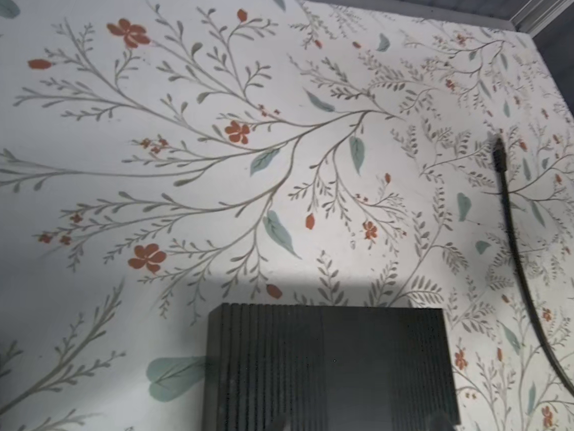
Tell me the distance from the viewpoint to the surface at [367, 299].
(a) 0.335 metres
(b) 0.219 metres
Answer:
(b)
Judge whether the surface at [293, 58] lies more than 0.1 metres away from the camera.
(a) No
(b) Yes
Answer:
(b)
does the surface at [349, 139] exceed 0.4 metres in distance from the camera
(a) No
(b) Yes
Answer:
(a)
What distance separates the surface at [233, 43] from the camera?
(a) 0.486 metres
(b) 0.254 metres
Answer:
(b)
Say the depth of the surface at [532, 388].
(a) 0.245 metres
(b) 0.155 metres
Answer:
(a)
What's the camera depth reading for the surface at [526, 390]?
(a) 0.074 metres
(b) 0.435 metres
(c) 0.242 metres
(d) 0.134 metres
Answer:
(c)
What's the distance from my viewpoint to the surface at [545, 410]?
(a) 0.390 metres
(b) 0.241 metres
Answer:
(b)
